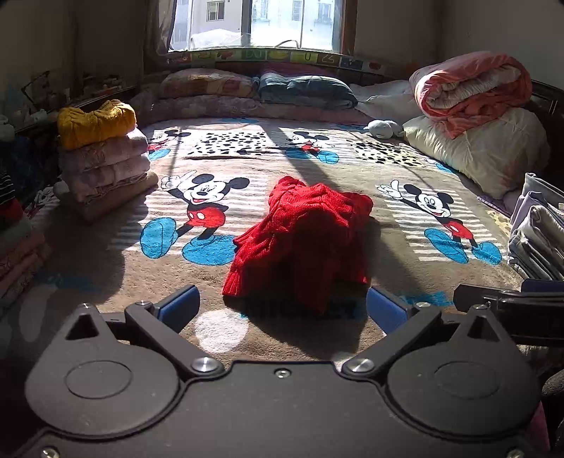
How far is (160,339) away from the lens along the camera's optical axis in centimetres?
6.9

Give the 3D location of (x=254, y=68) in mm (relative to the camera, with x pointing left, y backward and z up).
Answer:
(198, -1584, 1102)

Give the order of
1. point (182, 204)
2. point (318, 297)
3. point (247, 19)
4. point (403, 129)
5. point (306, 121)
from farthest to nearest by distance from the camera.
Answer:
1. point (247, 19)
2. point (306, 121)
3. point (403, 129)
4. point (182, 204)
5. point (318, 297)

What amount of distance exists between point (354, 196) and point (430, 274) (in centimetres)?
23.8

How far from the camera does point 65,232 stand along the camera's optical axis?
453 mm

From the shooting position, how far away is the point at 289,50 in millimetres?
1527

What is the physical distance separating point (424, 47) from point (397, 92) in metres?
0.741

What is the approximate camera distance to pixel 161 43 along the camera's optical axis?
1327mm

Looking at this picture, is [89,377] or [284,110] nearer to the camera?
[89,377]

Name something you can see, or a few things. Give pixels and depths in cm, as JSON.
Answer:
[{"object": "Mickey Mouse blanket", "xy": [405, 254], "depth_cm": 47.3}, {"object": "yellow knit", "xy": [94, 123], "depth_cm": 42.3}, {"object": "rolled pink quilt", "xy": [472, 88], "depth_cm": 75.6}, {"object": "cream pillow", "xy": [483, 148], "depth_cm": 72.7}, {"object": "crumpled red knit sweater", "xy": [303, 240], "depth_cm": 38.4}]

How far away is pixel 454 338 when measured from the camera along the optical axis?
0.066m

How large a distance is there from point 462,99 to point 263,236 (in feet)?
3.408

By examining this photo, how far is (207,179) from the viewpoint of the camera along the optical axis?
688 millimetres

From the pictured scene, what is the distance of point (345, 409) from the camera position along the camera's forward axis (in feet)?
0.149

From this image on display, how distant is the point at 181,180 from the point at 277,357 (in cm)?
55.0

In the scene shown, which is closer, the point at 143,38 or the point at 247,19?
the point at 143,38

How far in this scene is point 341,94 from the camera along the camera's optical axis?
134.6cm

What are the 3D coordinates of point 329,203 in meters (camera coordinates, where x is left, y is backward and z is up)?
(-0.075, -0.424, 0.039)
